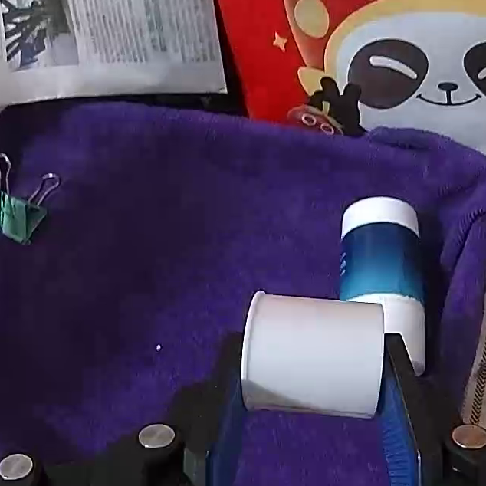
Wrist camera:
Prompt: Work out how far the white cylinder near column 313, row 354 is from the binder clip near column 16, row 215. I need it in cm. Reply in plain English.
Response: Close to 24.3cm.

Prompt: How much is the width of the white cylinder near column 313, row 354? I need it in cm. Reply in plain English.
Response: Best guess: 3.1cm.

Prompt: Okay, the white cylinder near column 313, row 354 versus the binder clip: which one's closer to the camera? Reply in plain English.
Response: Pretty sure it's the white cylinder.

